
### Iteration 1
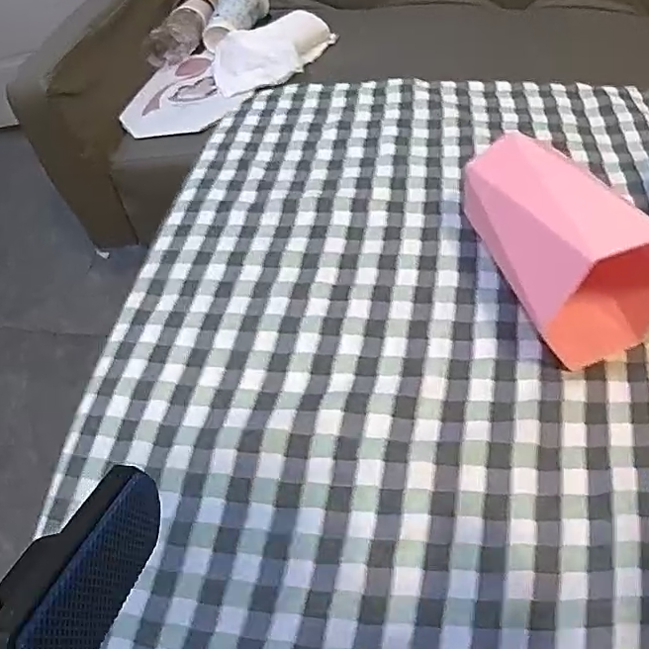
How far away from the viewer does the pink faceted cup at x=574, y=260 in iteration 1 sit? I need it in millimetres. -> 208 mm

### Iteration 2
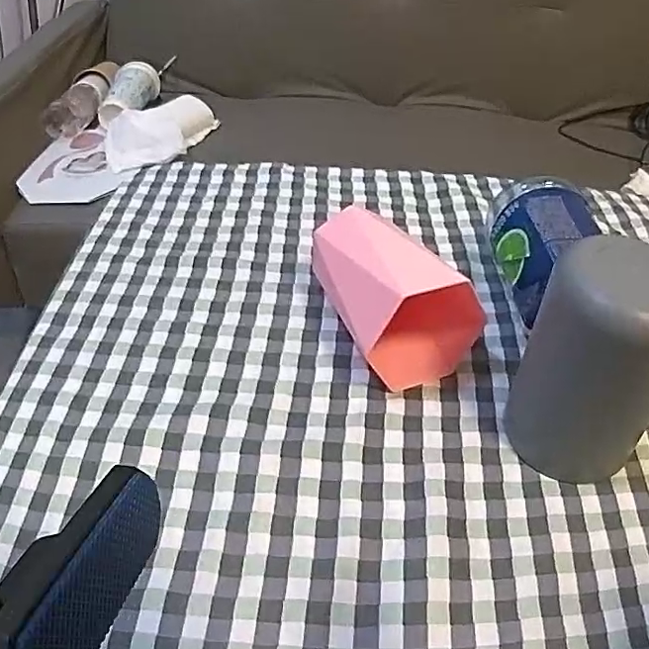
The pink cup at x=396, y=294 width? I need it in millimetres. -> 59 mm
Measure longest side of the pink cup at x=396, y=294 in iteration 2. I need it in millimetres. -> 109 mm
